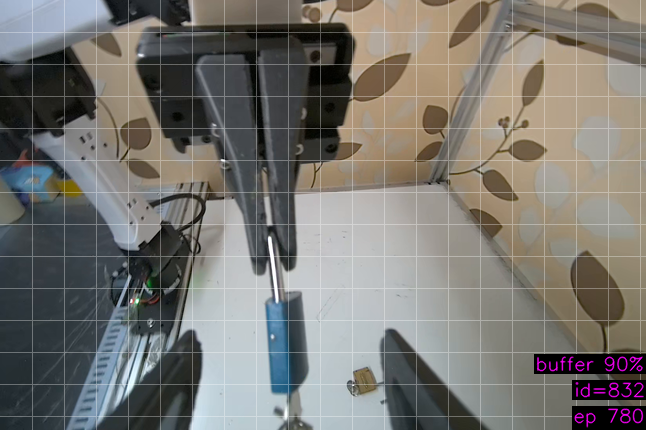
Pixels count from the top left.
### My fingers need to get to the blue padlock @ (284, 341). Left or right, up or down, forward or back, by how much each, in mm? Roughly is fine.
1 mm to the left / 14 mm up / 8 mm back.

